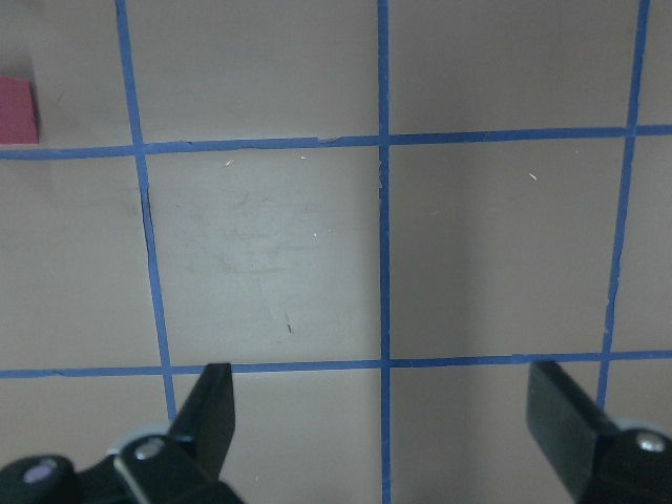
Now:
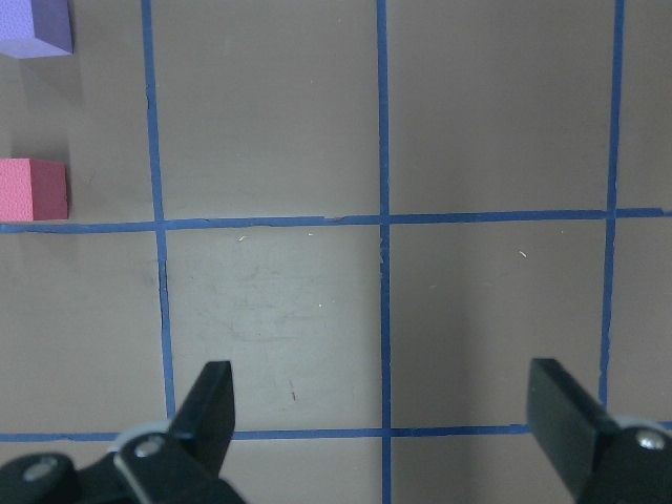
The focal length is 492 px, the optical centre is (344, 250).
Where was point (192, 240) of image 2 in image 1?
[175, 166]
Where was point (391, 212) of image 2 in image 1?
[390, 132]
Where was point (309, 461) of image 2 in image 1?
[307, 393]
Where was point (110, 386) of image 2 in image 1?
[98, 321]
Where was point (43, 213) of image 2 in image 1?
[10, 137]
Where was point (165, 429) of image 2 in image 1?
on the gripper
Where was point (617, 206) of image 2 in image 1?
[638, 123]
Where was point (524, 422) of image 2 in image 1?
[527, 352]
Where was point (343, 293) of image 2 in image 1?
[340, 221]
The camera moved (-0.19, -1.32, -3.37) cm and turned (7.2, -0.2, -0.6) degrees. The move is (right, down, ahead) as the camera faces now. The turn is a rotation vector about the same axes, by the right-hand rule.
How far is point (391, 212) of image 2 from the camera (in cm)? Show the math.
Same point in image 1: (390, 132)
Lens distortion: small
With the camera's turn undone = (390, 132) rotated by (-7.2, 0.2, 0.6) degrees = (392, 196)
Parallax in y = 196 - 212 = -16 px
Pixels from centre = 196 - 250 = -54 px
Depth = (focal length * move down - pixels from centre * move ahead) / parallax = (492 * (-1.32) - (-54) * (-3.37)) / (-16) = (-649.44 - 181.98) / (-16) = -831.42 / (-16) = 52.0 cm
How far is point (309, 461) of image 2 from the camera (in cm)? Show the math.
Same point in image 1: (307, 393)
Lens distortion: small
With the camera's turn undone = (307, 393) rotated by (-7.2, 0.2, 0.6) degrees = (305, 463)
Parallax in x = 305 - 309 = -4 px, too small to triangulate
Depth by eye ≈ 55.3 cm
